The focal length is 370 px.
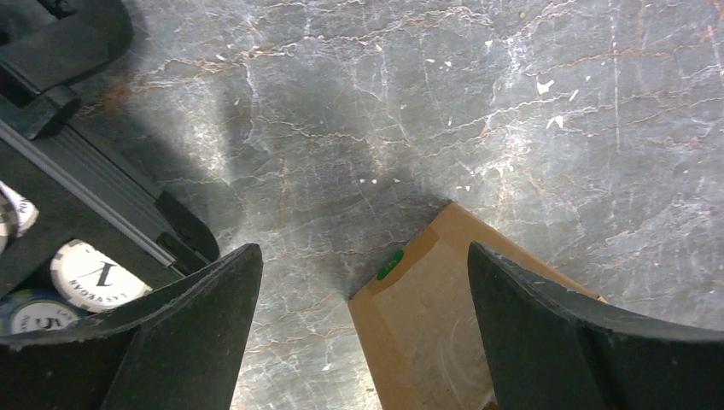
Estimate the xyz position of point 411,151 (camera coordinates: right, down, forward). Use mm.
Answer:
(25, -32, 216)

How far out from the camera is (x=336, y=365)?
0.251 metres

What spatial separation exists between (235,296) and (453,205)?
0.490ft

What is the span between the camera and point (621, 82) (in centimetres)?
23.4

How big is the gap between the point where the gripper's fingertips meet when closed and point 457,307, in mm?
54

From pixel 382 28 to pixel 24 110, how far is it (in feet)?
0.503

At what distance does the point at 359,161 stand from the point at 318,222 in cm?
4.3

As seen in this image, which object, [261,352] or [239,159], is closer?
[239,159]

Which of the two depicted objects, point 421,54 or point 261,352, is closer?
point 421,54

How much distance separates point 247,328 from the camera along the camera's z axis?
13.1 centimetres

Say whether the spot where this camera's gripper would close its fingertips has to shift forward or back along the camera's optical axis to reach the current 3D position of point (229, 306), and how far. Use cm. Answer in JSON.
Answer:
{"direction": "back", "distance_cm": 3.6}

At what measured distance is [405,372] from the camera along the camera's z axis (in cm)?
16.3

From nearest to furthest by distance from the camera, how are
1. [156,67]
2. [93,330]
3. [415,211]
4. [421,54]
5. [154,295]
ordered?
[93,330], [154,295], [156,67], [421,54], [415,211]

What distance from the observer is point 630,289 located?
294mm

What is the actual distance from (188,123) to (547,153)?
0.213 metres

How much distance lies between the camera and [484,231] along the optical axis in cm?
18.9

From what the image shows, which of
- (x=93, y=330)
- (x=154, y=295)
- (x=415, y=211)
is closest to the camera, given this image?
(x=93, y=330)

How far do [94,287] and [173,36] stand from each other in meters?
0.120

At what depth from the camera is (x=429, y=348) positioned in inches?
6.41

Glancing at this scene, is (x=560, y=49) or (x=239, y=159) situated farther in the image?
(x=560, y=49)

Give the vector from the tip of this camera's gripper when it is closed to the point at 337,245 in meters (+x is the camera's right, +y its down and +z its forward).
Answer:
(-0.016, 0.005, 0.075)

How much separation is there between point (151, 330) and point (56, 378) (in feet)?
0.069

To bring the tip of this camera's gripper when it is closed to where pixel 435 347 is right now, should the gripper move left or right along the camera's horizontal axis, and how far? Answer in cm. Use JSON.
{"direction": "right", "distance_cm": 3.2}

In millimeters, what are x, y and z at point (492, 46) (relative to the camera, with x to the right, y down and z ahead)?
(70, -90, 208)

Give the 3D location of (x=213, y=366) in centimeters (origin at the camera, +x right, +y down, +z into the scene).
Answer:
(-4.3, 4.4, 10.2)

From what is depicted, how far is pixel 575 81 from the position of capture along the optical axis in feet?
0.744

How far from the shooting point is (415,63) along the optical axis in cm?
20.1
